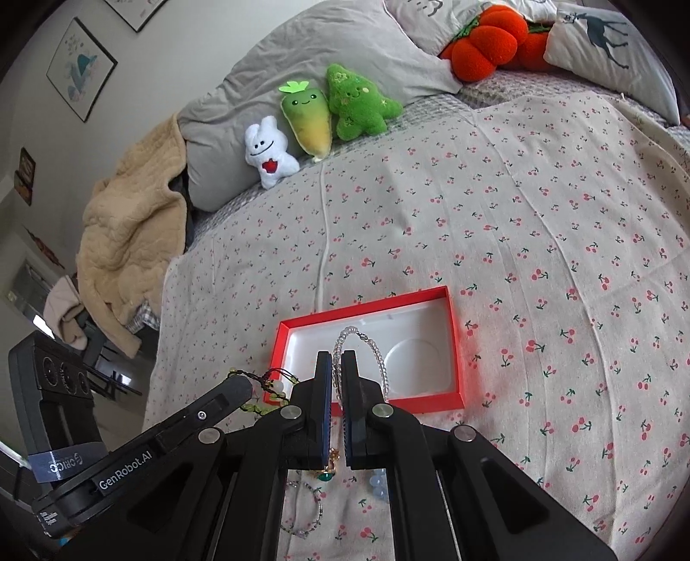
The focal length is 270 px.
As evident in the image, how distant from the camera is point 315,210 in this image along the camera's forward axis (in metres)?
0.442

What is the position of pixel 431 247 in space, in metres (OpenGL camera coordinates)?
(0.108, 0.050, -0.288)

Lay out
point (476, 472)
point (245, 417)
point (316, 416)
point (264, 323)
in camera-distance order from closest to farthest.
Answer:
point (476, 472)
point (316, 416)
point (245, 417)
point (264, 323)

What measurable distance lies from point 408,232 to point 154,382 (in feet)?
2.283

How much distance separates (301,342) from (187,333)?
0.391 meters

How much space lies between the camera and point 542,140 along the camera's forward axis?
0.258 m

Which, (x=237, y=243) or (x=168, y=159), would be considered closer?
(x=237, y=243)

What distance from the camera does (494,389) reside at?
0.181m

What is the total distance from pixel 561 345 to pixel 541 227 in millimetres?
138

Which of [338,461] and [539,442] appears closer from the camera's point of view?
[539,442]

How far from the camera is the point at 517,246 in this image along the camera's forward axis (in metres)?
0.231

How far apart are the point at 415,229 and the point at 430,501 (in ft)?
1.044

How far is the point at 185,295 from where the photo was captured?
62.9cm

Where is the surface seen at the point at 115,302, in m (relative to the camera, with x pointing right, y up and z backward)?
(-1.036, -0.052, -0.912)

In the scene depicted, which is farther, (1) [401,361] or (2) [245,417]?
(2) [245,417]

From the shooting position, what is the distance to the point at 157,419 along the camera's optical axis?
44.1 cm

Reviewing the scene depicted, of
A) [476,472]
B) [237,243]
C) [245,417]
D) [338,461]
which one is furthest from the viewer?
[237,243]

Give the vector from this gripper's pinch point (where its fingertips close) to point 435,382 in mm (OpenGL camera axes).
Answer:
(75, -34, -59)

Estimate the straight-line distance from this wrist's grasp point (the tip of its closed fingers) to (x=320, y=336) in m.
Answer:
0.141

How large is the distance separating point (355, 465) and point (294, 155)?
0.693 meters

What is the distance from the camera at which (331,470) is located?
211 millimetres

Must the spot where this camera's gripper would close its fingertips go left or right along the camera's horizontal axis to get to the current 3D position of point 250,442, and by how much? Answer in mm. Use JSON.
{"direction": "left", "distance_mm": 26}

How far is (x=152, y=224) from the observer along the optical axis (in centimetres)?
77.4

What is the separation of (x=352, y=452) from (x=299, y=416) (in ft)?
0.066

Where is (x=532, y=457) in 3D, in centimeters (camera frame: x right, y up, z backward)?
(14.9, -12.7, -13.0)

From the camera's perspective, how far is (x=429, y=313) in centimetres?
21.9

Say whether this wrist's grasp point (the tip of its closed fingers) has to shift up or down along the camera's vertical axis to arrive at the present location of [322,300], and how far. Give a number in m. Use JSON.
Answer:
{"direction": "up", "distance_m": 0.024}
